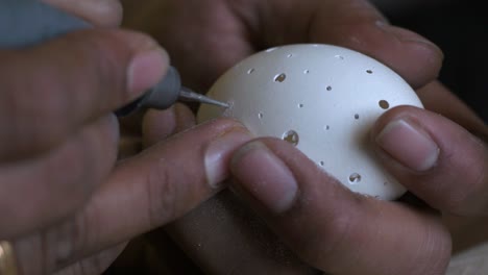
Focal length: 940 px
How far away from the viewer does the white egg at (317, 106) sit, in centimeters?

23.2 centimeters

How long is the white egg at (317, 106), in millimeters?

54 millimeters

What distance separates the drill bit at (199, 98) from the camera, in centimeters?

23.2 centimeters

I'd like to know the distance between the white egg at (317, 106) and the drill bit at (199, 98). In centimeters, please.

2.9 centimeters

